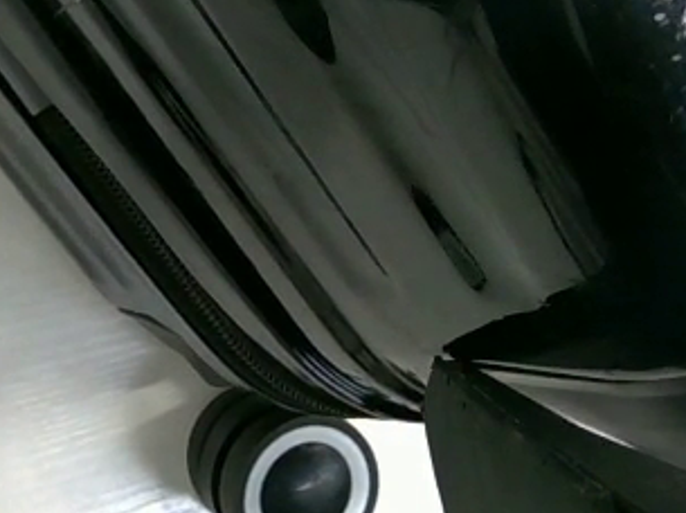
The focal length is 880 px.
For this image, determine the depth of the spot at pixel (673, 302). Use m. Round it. about 0.11 m
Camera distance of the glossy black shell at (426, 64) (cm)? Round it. about 11 cm
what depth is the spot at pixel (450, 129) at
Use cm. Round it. about 11 cm
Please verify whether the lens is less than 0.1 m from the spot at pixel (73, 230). nope
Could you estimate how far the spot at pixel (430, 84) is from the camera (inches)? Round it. about 4 in
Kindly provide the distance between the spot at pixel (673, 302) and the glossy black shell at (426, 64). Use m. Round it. about 0.04 m
